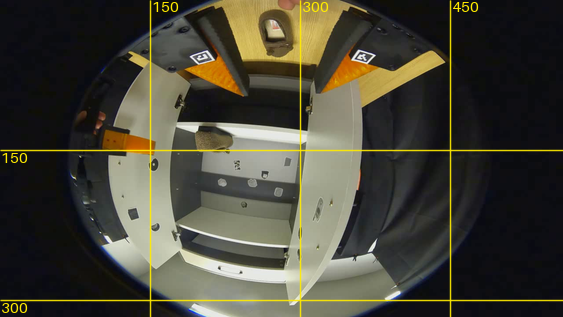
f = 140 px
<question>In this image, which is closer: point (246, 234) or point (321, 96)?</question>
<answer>Point (321, 96)</answer>
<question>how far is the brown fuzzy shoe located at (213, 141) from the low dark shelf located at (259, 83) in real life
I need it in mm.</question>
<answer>270 mm</answer>
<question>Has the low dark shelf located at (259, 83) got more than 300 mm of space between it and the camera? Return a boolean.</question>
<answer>True</answer>
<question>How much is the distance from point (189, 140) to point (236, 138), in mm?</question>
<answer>244 mm</answer>
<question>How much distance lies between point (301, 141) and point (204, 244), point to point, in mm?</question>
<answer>772 mm</answer>
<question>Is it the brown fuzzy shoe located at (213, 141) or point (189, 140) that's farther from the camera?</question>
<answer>Point (189, 140)</answer>
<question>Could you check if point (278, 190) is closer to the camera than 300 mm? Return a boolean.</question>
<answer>False</answer>
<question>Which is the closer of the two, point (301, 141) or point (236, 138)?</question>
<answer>Point (301, 141)</answer>
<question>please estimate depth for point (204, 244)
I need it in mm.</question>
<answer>528 mm</answer>
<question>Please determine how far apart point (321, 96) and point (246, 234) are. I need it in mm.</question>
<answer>596 mm</answer>
